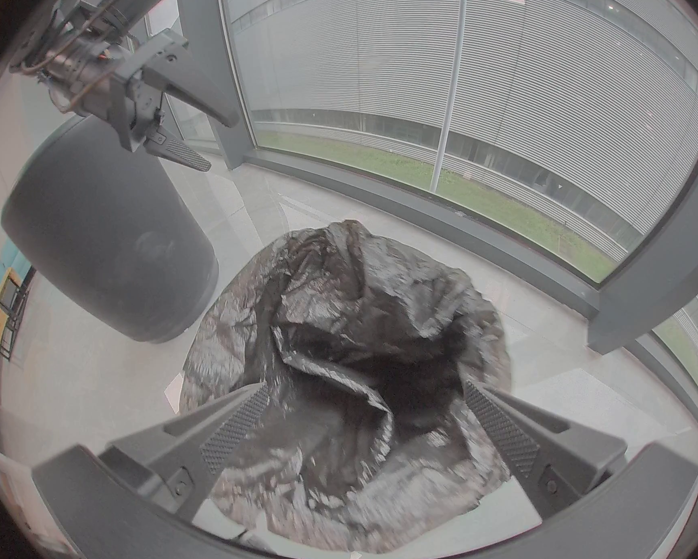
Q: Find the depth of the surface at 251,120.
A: roughly 76.9 centimetres
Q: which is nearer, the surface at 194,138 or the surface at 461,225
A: the surface at 461,225
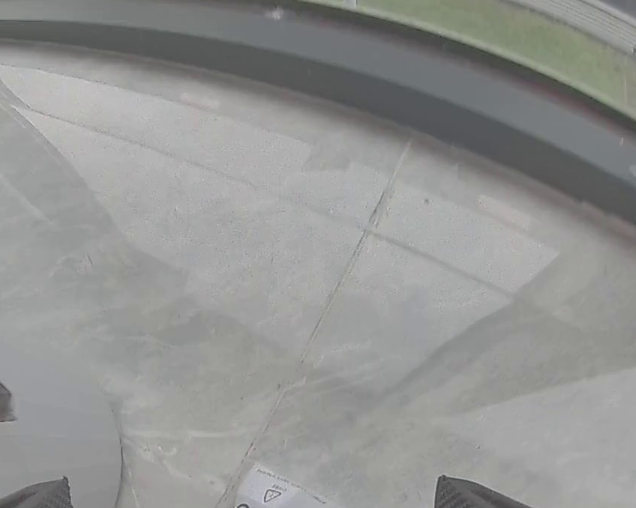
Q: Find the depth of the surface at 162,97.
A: roughly 39.6 centimetres
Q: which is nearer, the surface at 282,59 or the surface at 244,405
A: the surface at 244,405
